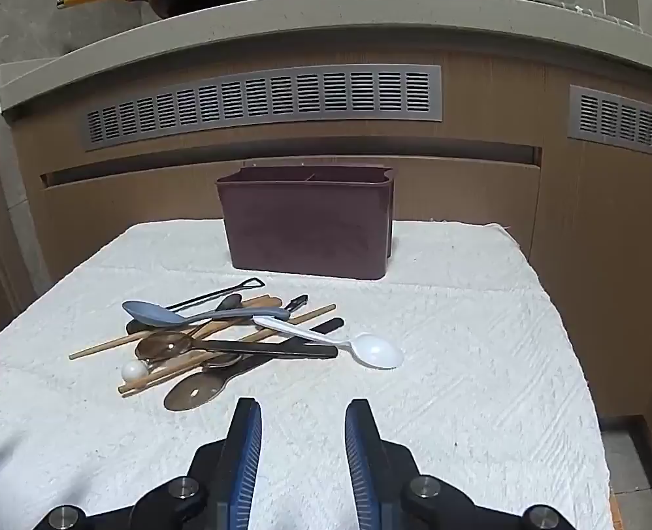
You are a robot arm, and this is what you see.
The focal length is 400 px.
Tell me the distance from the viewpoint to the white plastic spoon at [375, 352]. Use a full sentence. In camera coordinates, the white plastic spoon at [375, 352] has a depth of 30.6 cm.
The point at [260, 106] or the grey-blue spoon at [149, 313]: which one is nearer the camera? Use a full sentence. Of the point at [260, 106] and the grey-blue spoon at [149, 313], the shallower in depth is the grey-blue spoon at [149, 313].
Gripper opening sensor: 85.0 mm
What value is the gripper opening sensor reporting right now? The gripper opening sensor reads 85.0 mm.
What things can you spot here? Spoons, chopsticks, a maroon holder, a white cloth, gripper fingers, wooden cabinets, metal vents
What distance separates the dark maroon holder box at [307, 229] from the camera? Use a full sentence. Relative to the camera, the dark maroon holder box at [307, 229] sits at a depth of 41.3 cm.
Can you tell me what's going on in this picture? A two-fingered gripper faces a pile of spoons and chopsticks lying on a white cloth in front of a dark maroon holder, with wooden cabinetry behind.
